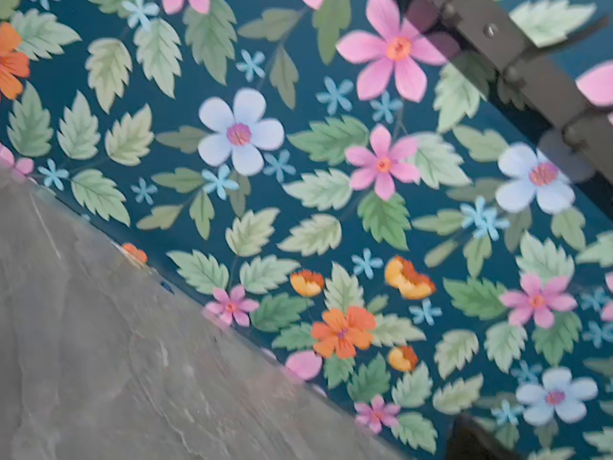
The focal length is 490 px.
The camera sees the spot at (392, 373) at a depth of 0.664 metres.
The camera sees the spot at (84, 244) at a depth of 0.482 metres.
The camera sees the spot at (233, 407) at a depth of 0.517 metres.
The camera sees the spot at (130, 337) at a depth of 0.461 metres.
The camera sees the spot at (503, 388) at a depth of 0.679 metres.
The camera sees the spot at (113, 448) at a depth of 0.386 metres.
